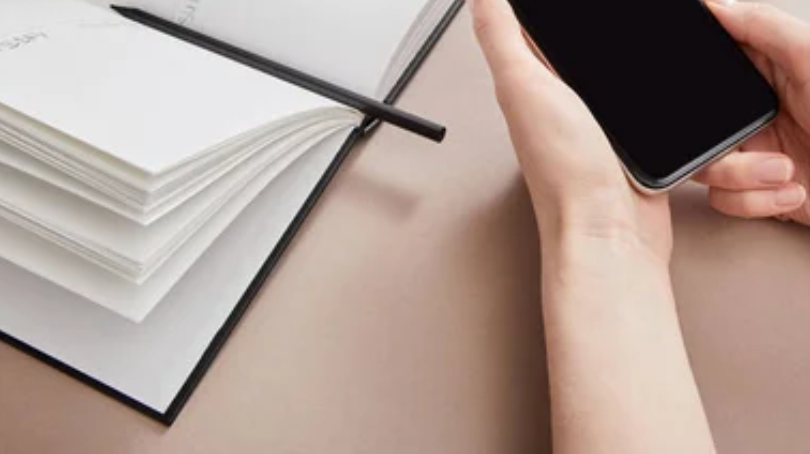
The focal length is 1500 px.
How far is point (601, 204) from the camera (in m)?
0.58
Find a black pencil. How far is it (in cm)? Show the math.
Position in the image: (292, 73)
Opposite edges: (116, 5), (442, 138)
Size in pixels = √((442 − 116)² + (138 − 5)²) = 352 px
Real size ≈ 14.9 cm
Distance from the camera = focal length × real size / size in pixels = 1500 × 14.9 / 352 = 63.5 cm
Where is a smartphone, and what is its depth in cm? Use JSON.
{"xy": [616, 22], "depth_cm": 62.5}
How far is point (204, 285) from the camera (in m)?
0.60
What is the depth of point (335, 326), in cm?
59.0
